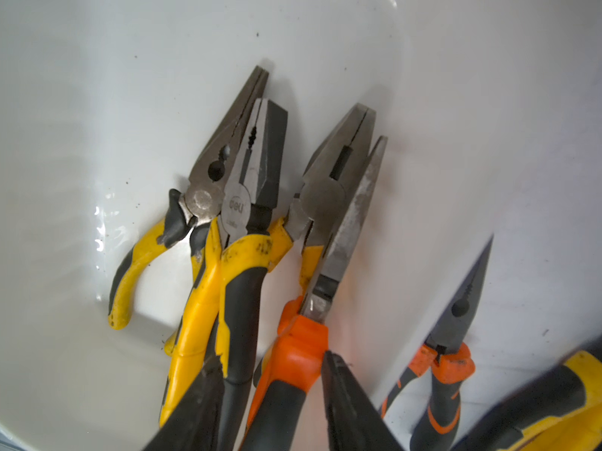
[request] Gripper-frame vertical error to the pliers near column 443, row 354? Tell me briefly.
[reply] Move 1.4 in down.
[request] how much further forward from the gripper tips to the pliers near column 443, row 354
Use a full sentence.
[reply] The forward distance from the fingertips along the gripper's pointing direction to the pliers near column 443, row 354 is 1.4 in.
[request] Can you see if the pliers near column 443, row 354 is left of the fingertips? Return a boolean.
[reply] False
